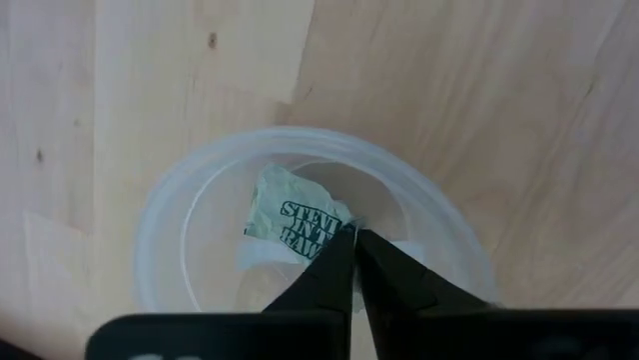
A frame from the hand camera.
Measured sideways from the fingers, the position of the Stevia sachet is 0.9 inches to the left.
The fingertips would draw even with the Stevia sachet after a forward move of 0.9 inches.
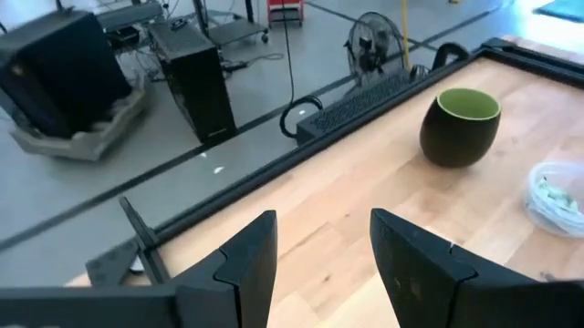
Measured sideways from the fingers, the position of the dark green mug is 8.6 inches to the right.
The fingertips would draw even with the dark green mug after a forward move of 12.0 inches.
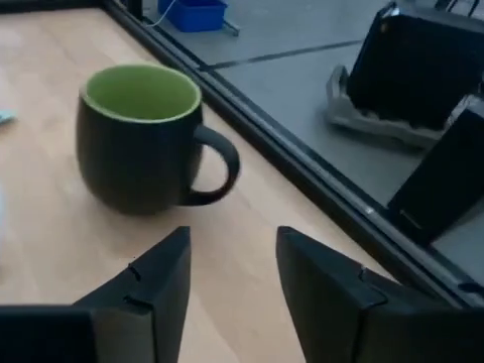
Measured sideways from the fingers, the position of the dark green mug is 2.0 inches to the left.
The fingertips would draw even with the dark green mug after a forward move of 4.6 inches.
